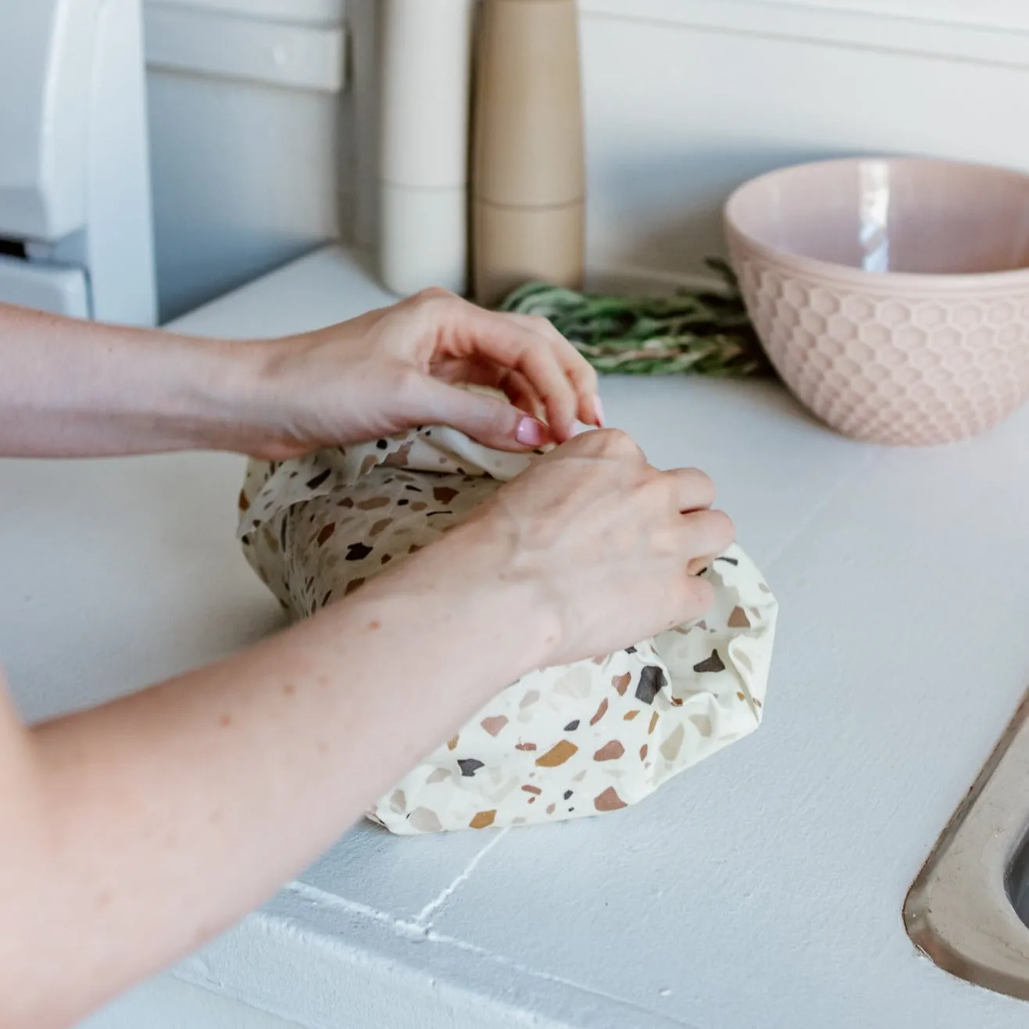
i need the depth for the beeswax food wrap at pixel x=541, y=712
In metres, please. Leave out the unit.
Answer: 0.886
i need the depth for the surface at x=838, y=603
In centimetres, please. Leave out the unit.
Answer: 106.9
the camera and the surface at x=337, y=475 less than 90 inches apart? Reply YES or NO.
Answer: YES
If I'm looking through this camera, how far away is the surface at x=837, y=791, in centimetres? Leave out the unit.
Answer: 93.8
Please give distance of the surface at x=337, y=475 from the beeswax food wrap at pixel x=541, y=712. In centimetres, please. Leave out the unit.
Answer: 17.2
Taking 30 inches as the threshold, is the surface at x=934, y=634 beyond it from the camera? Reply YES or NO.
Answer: YES
